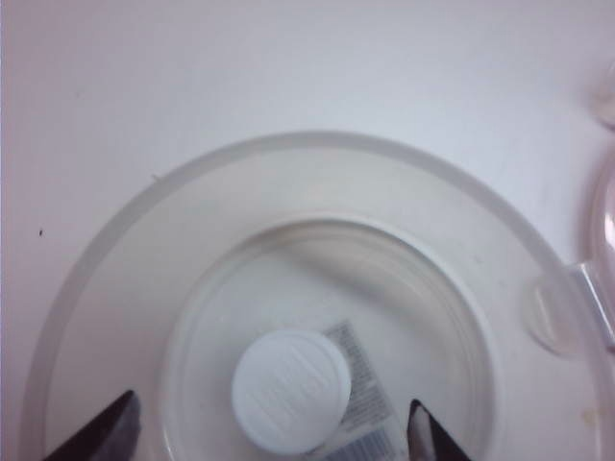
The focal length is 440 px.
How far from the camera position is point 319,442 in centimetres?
11.6

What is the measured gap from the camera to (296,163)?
0.686 ft

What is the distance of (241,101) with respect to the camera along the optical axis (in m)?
0.221

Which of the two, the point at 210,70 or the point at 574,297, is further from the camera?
the point at 210,70

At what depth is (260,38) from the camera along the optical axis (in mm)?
228

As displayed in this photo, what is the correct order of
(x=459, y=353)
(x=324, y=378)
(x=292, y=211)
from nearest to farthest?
(x=324, y=378) → (x=459, y=353) → (x=292, y=211)

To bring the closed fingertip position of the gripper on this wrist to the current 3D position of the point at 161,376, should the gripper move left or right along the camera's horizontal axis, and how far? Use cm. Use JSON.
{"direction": "left", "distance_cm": 5.7}

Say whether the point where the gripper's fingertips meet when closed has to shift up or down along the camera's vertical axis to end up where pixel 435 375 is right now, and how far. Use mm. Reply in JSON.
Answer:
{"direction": "down", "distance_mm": 22}

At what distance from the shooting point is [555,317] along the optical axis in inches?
7.08

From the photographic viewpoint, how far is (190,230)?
0.679 ft

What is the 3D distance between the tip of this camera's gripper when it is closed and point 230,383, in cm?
9.9

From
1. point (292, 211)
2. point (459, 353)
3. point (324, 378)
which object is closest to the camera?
point (324, 378)

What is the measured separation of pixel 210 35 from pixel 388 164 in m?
0.119

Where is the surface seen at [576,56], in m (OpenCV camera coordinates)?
(0.124, -0.082, 0.207)

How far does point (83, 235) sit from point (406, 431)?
172 millimetres

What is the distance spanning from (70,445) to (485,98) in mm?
205

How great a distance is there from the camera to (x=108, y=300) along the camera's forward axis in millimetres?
203

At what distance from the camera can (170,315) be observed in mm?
198

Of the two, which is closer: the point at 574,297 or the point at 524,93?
the point at 574,297

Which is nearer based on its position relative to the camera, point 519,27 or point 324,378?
point 324,378

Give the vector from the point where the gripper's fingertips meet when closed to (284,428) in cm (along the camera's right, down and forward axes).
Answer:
(0.1, 1.6, 2.2)

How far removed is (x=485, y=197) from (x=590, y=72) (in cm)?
7.9

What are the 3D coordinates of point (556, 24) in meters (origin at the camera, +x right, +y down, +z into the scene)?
(0.118, -0.099, 0.212)

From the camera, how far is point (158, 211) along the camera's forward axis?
8.31 inches

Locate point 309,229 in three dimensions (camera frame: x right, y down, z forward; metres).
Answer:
(-0.001, 0.000, 0.201)

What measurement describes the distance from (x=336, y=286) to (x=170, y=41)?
0.518 ft

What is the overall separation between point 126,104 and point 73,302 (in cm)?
10.3
